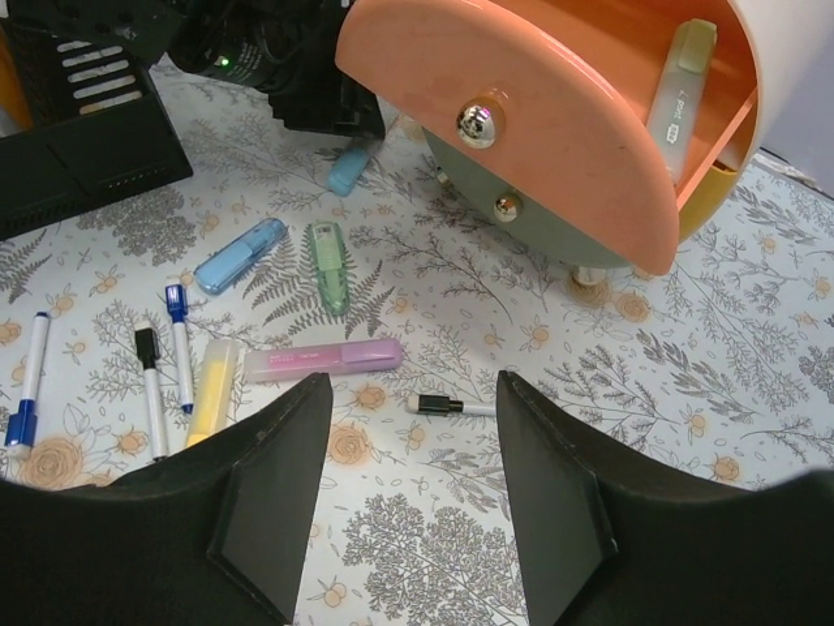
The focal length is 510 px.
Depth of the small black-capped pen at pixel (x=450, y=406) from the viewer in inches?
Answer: 15.0
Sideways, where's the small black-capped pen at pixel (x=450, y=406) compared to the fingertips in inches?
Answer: right: 1.0
